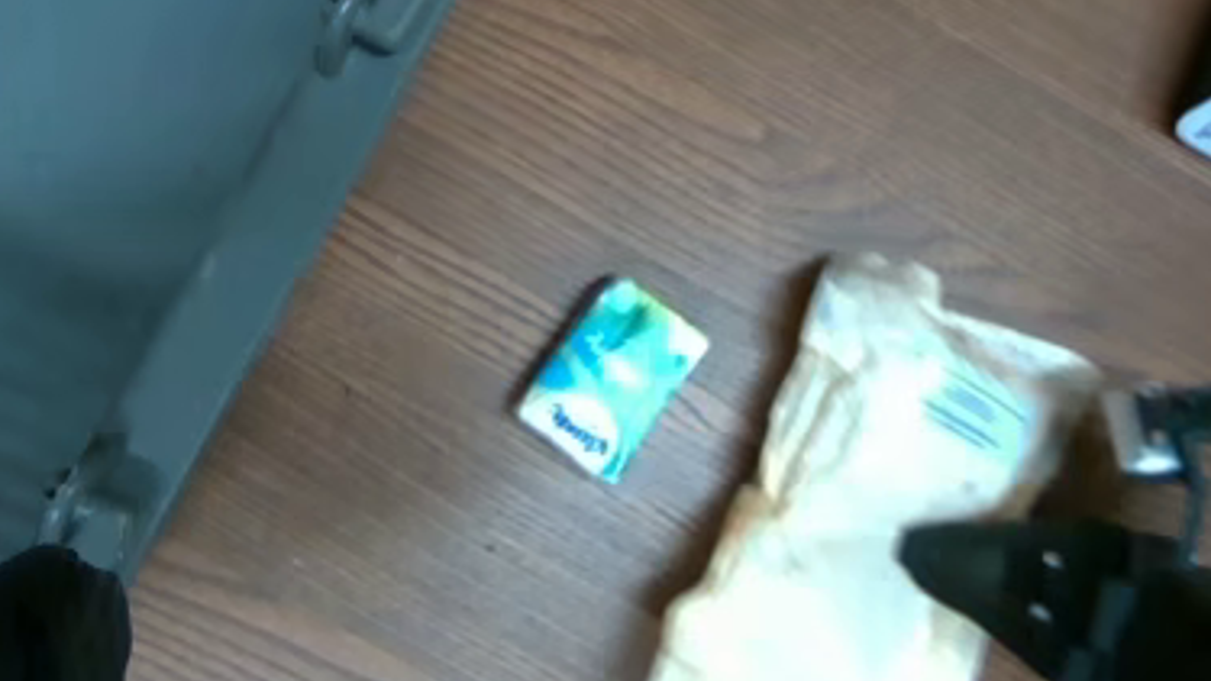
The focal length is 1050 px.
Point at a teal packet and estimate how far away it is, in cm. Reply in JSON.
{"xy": [628, 353], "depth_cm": 43.7}
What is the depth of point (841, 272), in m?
0.486
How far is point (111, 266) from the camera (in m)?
0.421
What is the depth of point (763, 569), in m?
0.442
